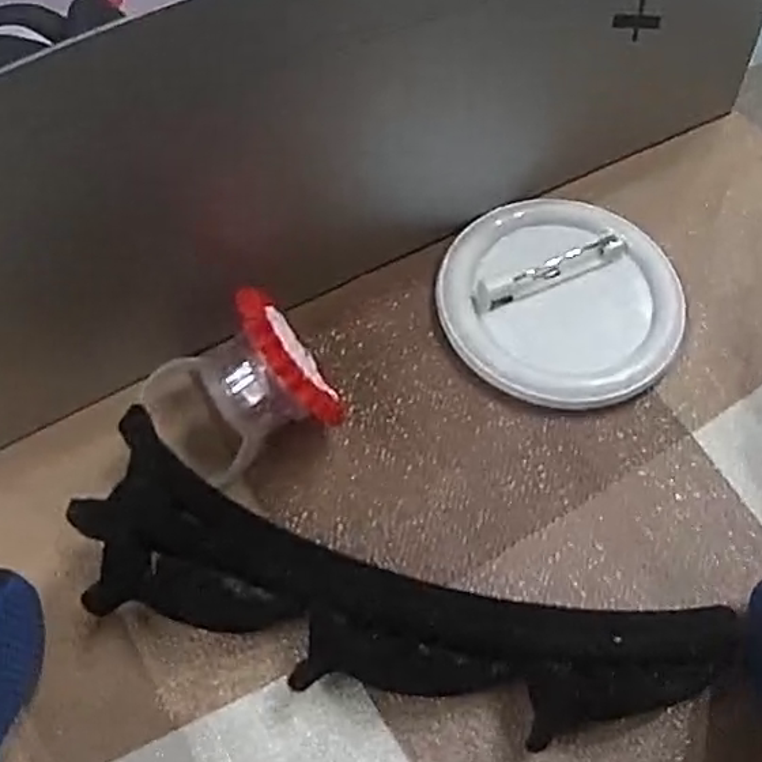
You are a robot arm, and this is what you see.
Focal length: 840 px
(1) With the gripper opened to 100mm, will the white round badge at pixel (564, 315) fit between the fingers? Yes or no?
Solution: yes
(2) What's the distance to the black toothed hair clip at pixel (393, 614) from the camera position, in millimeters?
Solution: 101mm
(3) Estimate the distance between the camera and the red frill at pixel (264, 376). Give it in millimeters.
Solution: 115mm
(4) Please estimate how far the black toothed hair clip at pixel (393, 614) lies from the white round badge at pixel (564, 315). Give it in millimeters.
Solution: 60mm
